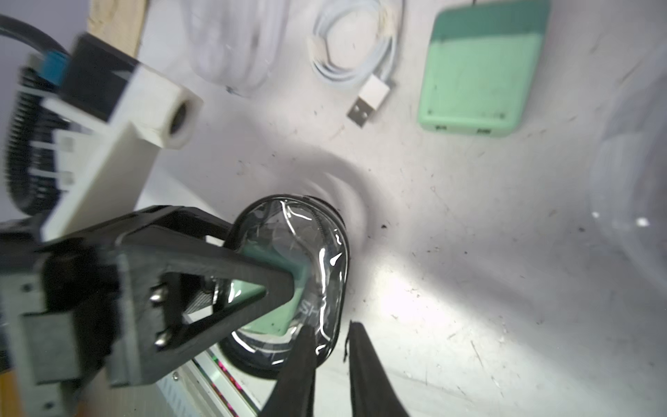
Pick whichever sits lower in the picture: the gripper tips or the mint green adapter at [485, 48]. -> the gripper tips
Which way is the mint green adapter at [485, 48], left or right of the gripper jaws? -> right
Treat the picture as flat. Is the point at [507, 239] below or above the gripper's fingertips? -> above
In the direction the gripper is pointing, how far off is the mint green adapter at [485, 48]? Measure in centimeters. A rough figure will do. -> roughly 5 cm
